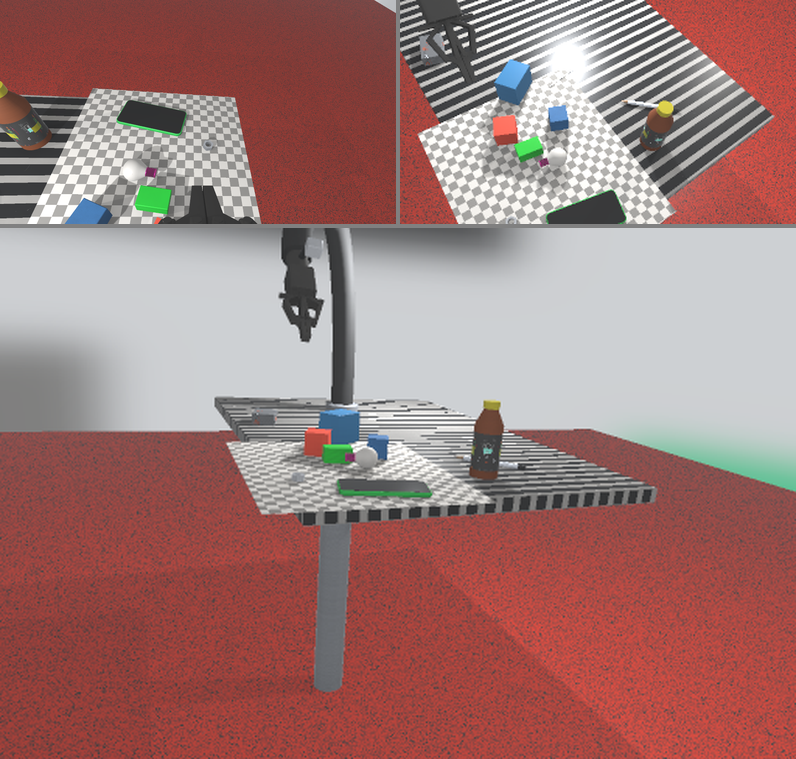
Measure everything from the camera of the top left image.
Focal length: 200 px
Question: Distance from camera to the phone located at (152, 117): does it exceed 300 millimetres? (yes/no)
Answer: yes

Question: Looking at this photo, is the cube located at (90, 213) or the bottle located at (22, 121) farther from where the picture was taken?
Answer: the bottle

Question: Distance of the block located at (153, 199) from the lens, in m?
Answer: approx. 0.314 metres

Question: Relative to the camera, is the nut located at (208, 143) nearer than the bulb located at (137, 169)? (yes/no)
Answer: no

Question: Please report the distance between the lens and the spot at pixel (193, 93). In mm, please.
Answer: approx. 1794 millimetres

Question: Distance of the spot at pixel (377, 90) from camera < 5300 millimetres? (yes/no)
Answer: yes

